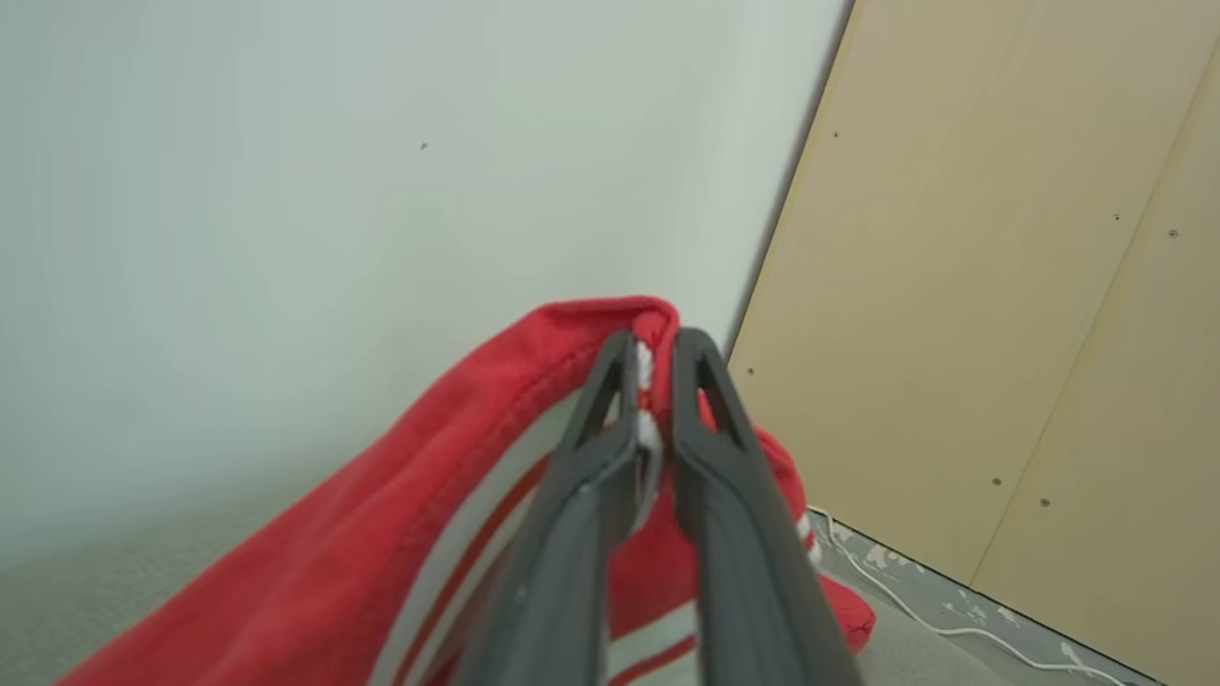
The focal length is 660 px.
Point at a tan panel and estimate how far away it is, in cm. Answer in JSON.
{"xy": [1129, 158], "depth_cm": 76.3}
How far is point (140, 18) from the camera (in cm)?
36.0
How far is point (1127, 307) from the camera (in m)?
0.775
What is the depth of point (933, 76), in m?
0.851
